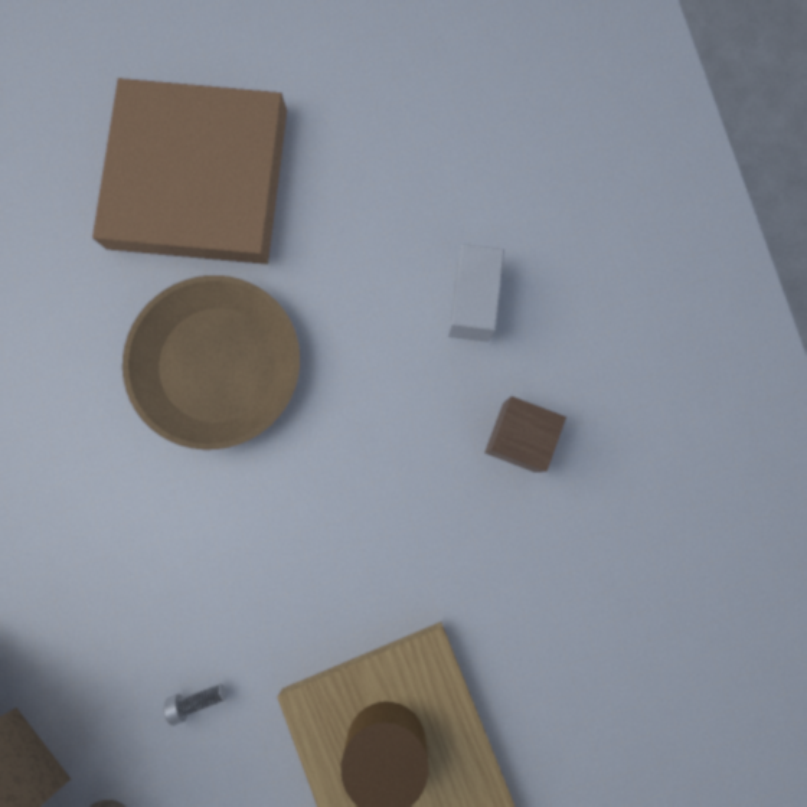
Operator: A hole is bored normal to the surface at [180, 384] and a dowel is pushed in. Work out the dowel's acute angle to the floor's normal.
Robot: 0 degrees
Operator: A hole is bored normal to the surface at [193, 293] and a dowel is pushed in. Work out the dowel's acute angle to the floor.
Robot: 46 degrees
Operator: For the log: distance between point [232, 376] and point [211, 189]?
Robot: 5.4 inches
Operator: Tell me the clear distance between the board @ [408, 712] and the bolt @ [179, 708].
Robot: 1.5 inches
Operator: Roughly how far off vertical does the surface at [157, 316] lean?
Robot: 46 degrees
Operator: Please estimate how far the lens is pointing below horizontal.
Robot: 83 degrees
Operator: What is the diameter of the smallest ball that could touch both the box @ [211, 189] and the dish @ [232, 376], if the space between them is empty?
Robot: 0.7 inches
